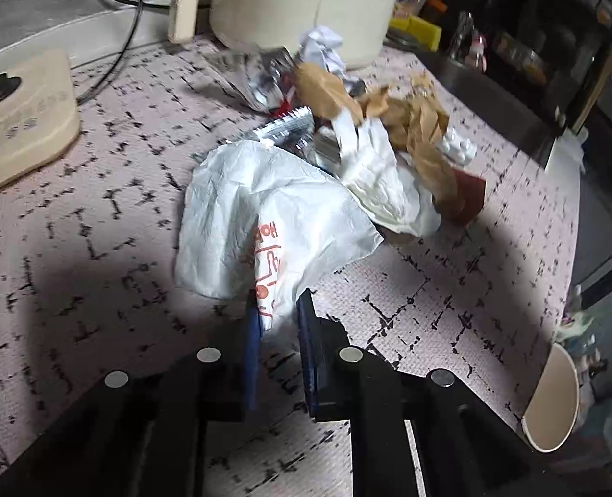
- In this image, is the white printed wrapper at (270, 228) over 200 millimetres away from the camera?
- nope
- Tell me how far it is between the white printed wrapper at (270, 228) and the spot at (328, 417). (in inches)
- 2.7 inches
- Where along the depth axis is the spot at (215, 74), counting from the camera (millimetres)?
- 253 millimetres
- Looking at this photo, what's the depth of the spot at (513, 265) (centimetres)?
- 20.3 centimetres
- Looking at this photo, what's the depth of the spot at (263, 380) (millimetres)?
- 125 millimetres
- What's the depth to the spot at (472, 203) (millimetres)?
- 199 millimetres
